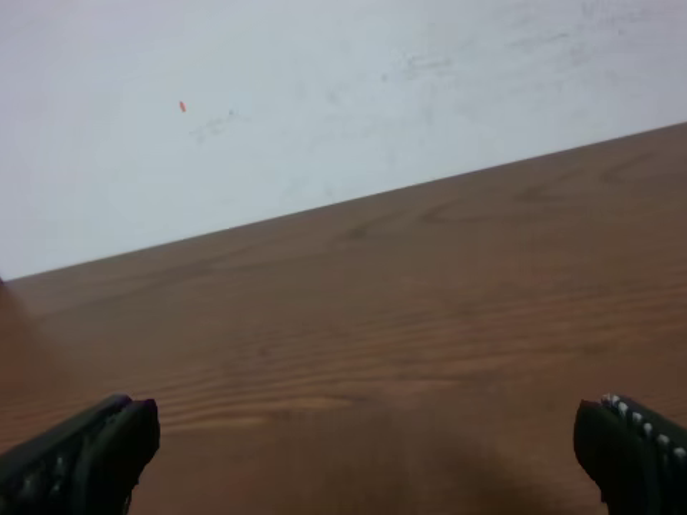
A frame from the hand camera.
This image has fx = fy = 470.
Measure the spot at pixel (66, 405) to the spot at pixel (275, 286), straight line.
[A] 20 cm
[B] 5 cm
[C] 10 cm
A
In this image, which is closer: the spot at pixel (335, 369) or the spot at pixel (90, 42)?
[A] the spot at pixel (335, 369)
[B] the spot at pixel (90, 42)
A
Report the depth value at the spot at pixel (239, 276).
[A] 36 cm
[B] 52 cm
B
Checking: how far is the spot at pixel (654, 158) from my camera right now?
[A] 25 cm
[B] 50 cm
B
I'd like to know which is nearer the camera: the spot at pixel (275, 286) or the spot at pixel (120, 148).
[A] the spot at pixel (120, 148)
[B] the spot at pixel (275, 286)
B
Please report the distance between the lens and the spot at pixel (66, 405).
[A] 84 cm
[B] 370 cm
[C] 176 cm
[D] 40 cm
D
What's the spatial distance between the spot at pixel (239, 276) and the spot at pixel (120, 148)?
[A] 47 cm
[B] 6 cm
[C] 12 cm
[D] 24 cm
D
